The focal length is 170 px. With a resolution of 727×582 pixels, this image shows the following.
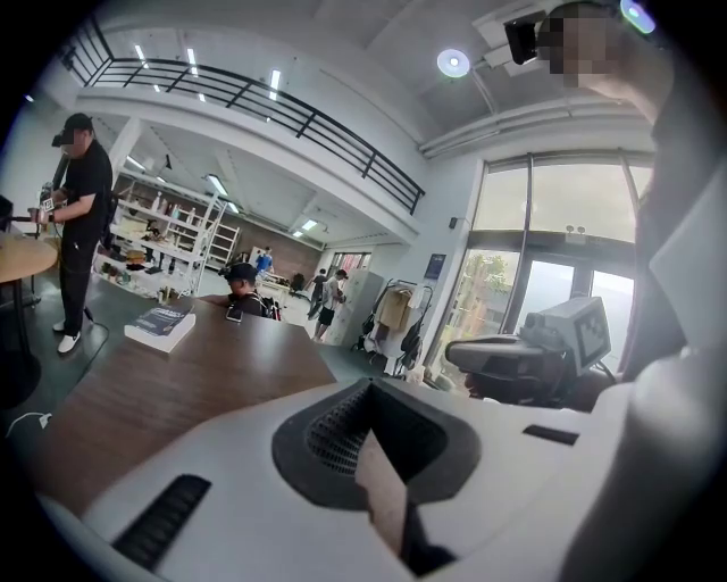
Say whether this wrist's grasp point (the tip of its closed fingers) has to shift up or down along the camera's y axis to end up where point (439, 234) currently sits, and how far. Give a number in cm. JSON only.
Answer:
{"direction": "up", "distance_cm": 110.7}

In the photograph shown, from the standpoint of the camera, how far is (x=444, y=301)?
2566 millimetres

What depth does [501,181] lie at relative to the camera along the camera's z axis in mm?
2331

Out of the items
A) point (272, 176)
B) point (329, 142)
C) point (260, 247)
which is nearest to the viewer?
point (329, 142)

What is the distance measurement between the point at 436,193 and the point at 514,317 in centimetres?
269.3

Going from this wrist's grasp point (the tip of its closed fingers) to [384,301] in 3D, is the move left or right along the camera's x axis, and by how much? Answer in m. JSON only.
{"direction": "right", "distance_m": 0.282}

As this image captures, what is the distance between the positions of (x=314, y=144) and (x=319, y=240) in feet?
14.184

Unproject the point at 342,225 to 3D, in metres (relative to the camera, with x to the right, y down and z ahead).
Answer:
(-0.633, -1.780, 4.229)

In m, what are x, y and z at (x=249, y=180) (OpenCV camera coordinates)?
(-2.544, -2.479, 2.887)

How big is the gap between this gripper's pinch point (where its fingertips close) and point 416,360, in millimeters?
2408

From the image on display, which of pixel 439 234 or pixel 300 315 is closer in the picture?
pixel 439 234

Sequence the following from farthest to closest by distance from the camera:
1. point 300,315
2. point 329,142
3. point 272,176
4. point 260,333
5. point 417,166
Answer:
1. point 300,315
2. point 417,166
3. point 272,176
4. point 329,142
5. point 260,333

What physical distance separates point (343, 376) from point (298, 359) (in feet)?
5.694

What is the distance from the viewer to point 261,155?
1698 millimetres

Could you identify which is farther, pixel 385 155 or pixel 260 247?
pixel 260 247

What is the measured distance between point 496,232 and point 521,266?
70.9 cm

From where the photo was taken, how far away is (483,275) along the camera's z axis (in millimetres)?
2360

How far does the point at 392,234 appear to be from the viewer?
3151mm

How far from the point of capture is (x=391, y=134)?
279.1cm

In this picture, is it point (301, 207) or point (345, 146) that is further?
point (301, 207)

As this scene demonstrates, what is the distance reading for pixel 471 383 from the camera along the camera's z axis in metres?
0.181

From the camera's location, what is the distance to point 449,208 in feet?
9.004

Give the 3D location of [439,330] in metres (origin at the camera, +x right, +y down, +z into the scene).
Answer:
(1.157, 0.574, 2.623)

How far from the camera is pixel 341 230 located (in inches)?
180.85

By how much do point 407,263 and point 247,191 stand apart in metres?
4.362

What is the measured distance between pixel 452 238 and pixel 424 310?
128.5 centimetres

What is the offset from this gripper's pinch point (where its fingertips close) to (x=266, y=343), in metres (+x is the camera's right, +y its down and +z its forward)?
(-0.479, 0.178, 0.614)
